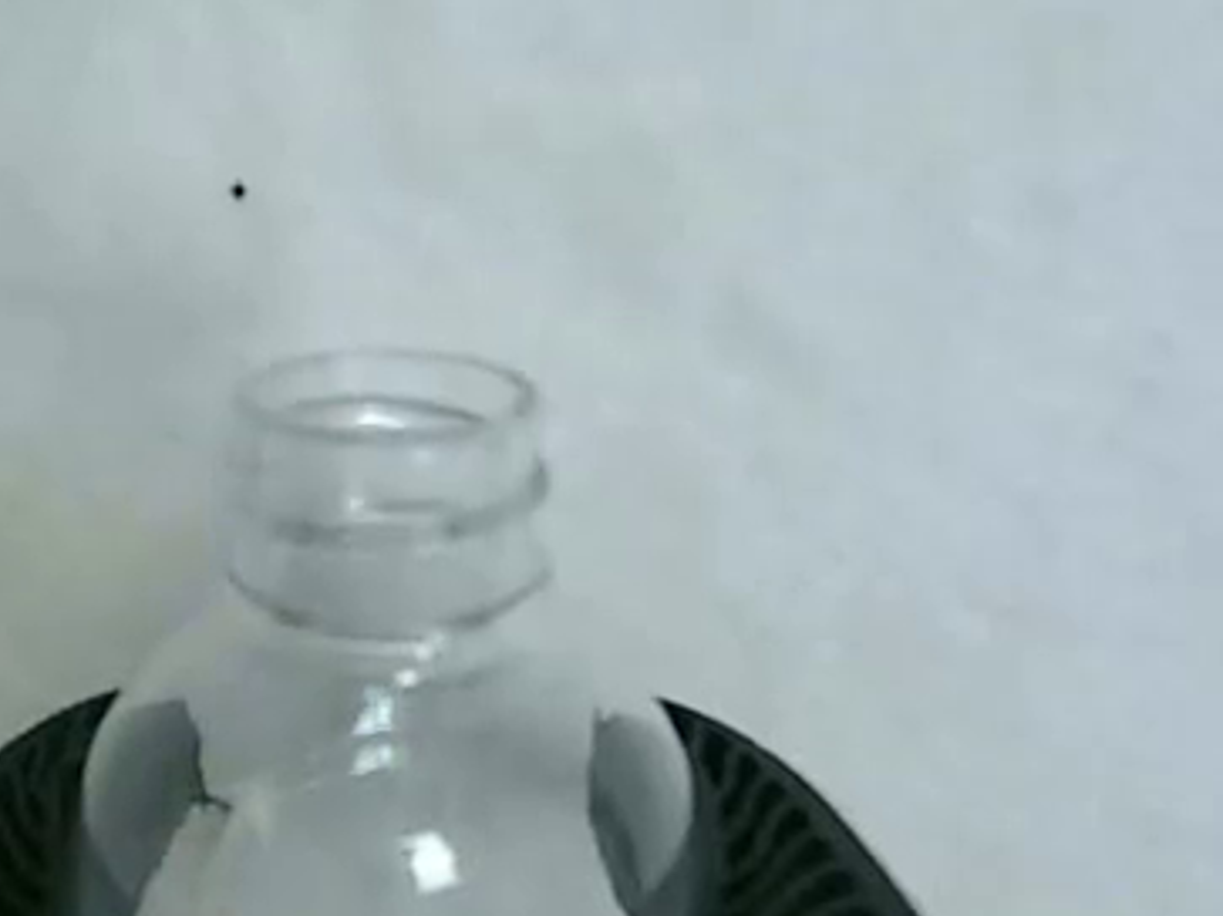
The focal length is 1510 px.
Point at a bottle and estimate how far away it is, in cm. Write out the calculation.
Location: (389, 877)
Opposite edges: (85, 845), (685, 845)
Apparent span = 685 - 85 = 600 px
True span ≈ 4.5 cm
Depth = focal length · true span / apparent span = 1510 · 4.5 / 600 = 11.3 cm
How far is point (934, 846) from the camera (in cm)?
13.3
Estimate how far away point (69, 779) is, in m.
0.115
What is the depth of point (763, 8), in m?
0.117
